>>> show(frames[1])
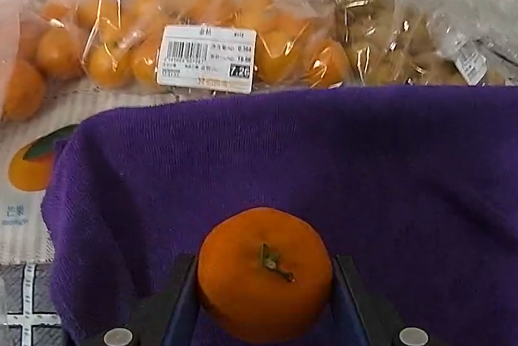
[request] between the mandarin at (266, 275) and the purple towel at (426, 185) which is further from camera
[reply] The purple towel.
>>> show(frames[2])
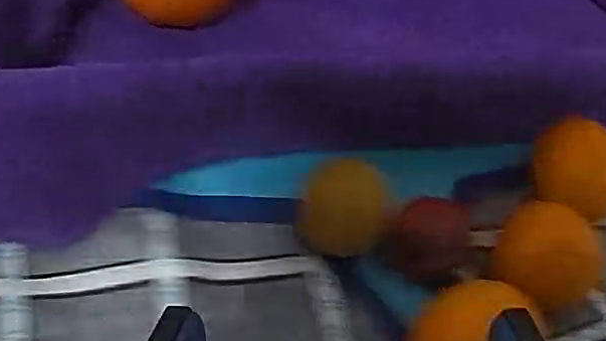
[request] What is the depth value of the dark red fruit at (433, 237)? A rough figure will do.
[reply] 16 cm.
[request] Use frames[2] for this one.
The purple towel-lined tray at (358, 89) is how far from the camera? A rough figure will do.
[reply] 16 cm.
